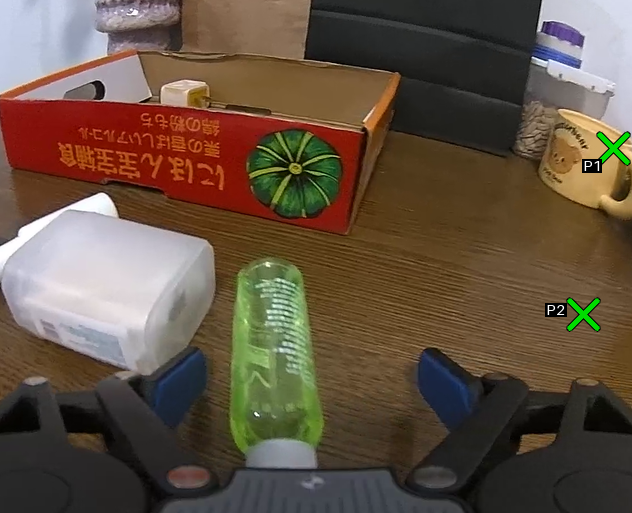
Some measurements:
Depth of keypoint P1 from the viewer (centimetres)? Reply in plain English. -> It's about 31.8 cm away.
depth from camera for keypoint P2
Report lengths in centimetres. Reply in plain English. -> 22.2 cm.
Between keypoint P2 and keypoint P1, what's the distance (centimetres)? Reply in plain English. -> Somewhere around 20.6 cm.
